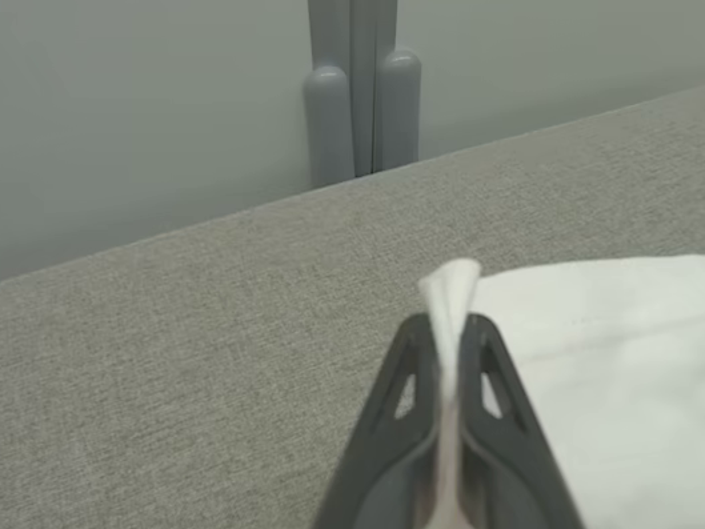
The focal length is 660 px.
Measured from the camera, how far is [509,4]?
57.6cm

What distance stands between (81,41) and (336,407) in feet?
1.22

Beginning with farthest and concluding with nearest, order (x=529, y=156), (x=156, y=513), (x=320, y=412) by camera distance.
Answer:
(x=529, y=156) > (x=320, y=412) > (x=156, y=513)

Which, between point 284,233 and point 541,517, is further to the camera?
point 284,233

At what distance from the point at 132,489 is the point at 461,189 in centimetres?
18.4

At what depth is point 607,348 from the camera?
4.87 inches

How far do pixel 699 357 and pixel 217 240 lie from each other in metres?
0.20

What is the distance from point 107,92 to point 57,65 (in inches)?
1.49

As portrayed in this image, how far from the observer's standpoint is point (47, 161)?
53.0 centimetres

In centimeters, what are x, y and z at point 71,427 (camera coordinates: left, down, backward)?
(9.0, 5.2, -21.6)

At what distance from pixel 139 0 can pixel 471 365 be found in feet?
1.49

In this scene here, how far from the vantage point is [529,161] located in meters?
0.31

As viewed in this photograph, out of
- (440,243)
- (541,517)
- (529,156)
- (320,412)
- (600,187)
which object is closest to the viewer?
(541,517)

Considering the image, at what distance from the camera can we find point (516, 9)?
583 millimetres

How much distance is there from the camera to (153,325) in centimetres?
24.5

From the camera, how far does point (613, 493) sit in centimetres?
11.8

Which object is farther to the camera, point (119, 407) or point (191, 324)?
point (191, 324)

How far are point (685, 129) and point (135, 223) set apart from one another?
18.03 inches

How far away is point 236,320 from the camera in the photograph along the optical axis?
0.24 meters

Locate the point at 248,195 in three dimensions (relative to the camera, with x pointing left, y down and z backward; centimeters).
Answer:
(9.5, -6.4, -62.4)

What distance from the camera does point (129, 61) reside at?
1.629 feet

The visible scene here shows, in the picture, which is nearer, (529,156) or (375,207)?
(375,207)

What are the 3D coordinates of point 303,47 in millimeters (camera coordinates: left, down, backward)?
(38, -174, -537)
